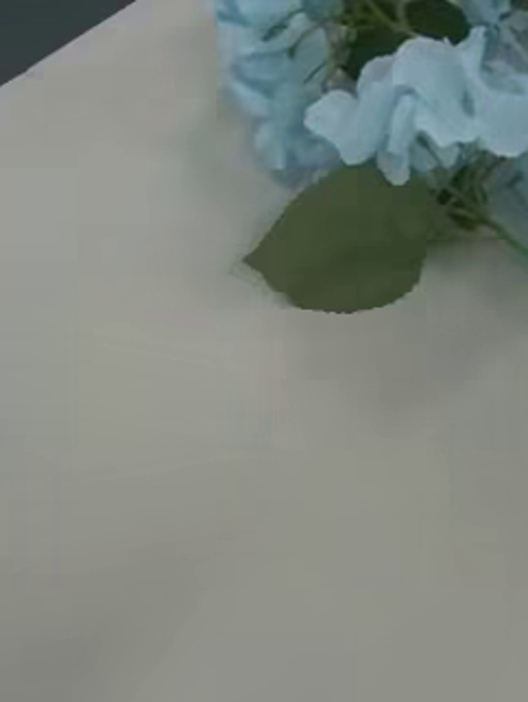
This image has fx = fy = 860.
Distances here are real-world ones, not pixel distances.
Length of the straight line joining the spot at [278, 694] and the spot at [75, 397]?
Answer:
172 millimetres
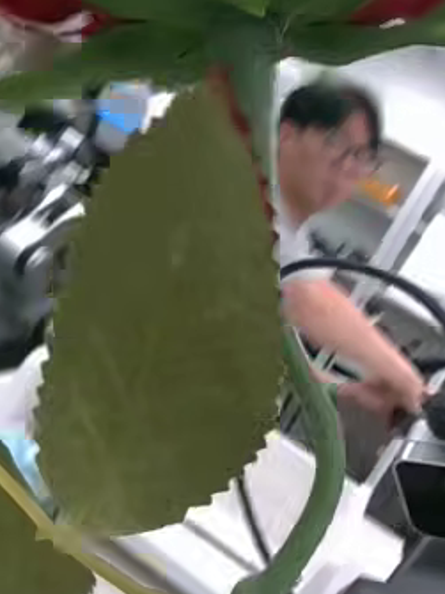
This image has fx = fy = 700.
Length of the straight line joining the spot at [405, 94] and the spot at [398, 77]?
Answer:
157 millimetres
